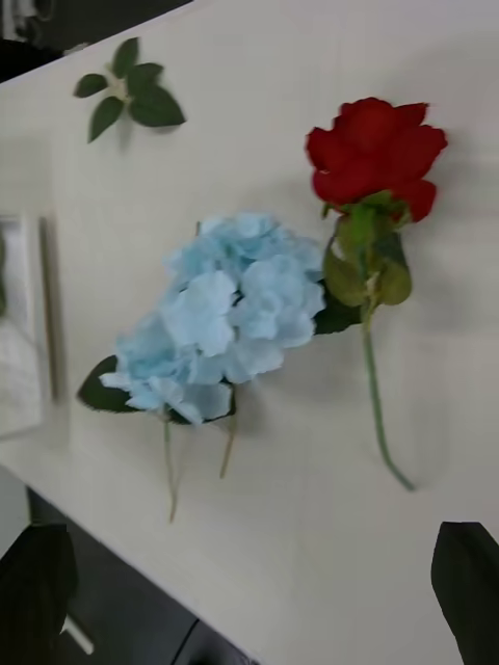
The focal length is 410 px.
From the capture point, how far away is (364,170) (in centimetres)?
25.7

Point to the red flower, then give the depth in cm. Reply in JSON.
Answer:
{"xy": [375, 151], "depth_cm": 25.2}

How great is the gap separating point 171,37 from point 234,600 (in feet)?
2.11

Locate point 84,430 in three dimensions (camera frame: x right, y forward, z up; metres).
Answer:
(-0.256, 0.655, -0.156)

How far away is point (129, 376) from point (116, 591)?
2.19m

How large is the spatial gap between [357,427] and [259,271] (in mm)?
163

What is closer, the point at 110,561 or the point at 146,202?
the point at 146,202

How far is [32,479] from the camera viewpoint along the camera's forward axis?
82.2cm

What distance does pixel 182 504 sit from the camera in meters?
0.53

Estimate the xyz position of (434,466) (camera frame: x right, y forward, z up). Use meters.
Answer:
(0.152, 0.324, -0.106)

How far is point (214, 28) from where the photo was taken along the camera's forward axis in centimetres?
37.8

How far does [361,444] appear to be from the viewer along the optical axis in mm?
360

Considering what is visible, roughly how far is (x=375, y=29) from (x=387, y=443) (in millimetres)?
320

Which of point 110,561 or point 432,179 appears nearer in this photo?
point 432,179

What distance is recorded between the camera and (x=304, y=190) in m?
0.35

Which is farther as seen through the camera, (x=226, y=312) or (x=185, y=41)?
(x=185, y=41)

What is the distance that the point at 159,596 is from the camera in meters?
1.83

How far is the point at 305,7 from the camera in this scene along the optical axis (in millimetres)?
323
